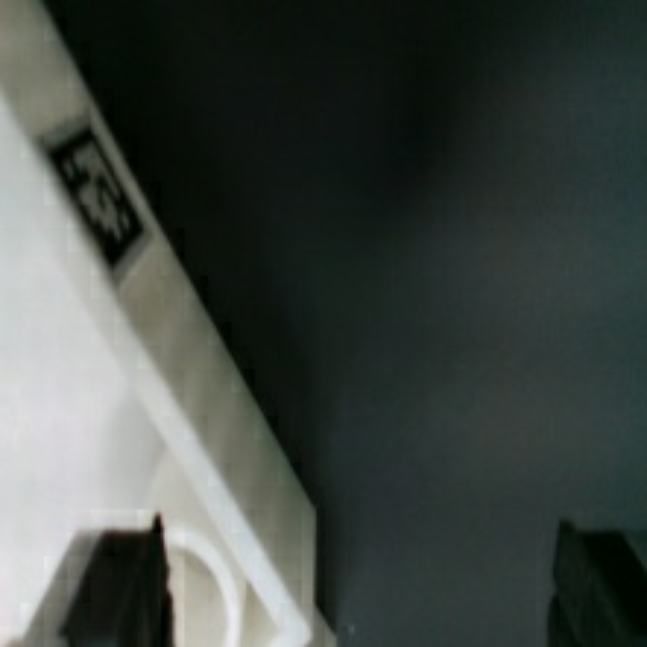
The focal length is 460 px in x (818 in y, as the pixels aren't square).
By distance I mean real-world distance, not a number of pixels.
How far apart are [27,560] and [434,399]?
0.141m

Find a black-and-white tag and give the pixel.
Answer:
[101, 194]

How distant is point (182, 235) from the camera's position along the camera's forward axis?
0.451ft

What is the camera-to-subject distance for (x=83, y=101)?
4.90 inches

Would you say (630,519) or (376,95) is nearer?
(376,95)

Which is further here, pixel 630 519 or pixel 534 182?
pixel 630 519

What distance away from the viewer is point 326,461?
153 millimetres

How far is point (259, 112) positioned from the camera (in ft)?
0.426

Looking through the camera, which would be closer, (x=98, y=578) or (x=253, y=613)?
(x=98, y=578)

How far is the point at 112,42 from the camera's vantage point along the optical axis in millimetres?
127

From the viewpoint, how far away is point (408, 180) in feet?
0.438

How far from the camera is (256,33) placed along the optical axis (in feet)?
0.412

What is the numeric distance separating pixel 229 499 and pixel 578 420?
0.362ft

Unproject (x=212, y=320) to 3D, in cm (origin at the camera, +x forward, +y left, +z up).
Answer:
(14.3, 3.4, 0.1)

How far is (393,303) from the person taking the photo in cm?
14.1

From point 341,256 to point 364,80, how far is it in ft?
0.096

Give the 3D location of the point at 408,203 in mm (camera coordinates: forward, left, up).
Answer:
(135, -25, 20)

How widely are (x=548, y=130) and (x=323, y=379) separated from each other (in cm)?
7.7
